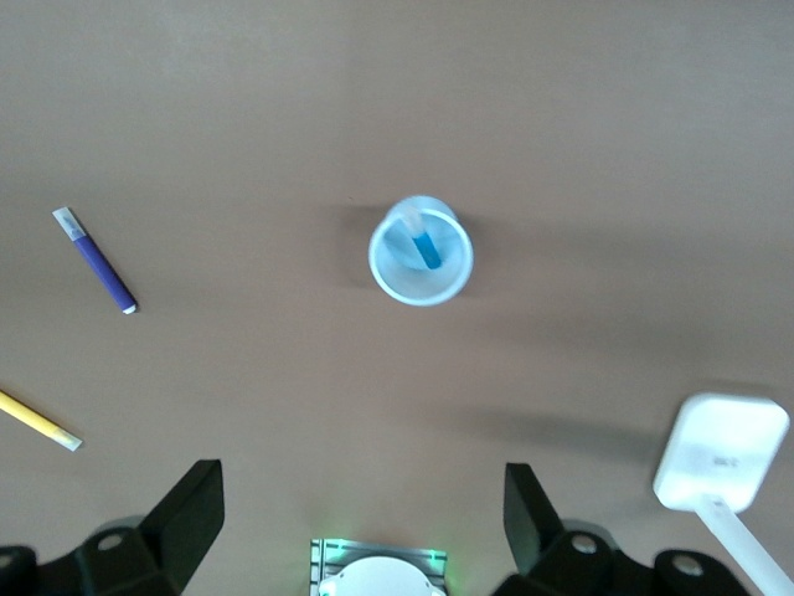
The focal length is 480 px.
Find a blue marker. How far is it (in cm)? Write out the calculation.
Position in the image: (89, 251)
Opposite edges: (59, 209), (133, 312)
Apparent size = √((133 − 59)² + (312 − 209)²) = 127 px
Real size ≈ 13.5 cm
Distance from the camera = focal length × real size / apparent size = 480 × 13.5 / 127 = 51.0 cm
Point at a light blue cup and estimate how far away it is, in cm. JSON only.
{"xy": [401, 272], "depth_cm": 50.4}
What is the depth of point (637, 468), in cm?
61.9
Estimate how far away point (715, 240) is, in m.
0.508
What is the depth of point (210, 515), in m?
0.142
